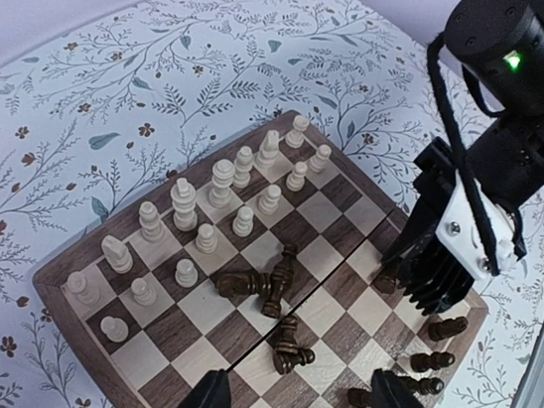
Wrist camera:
Question: How far apart sideways are the gripper tips and the dark pawn at (445,329), and in what direction?
Answer: 0.116 m to the right, more or less.

Question: Tell me the distance from the viewpoint to the dark pawn at (445,329).
Answer: I'd say 0.246 m.

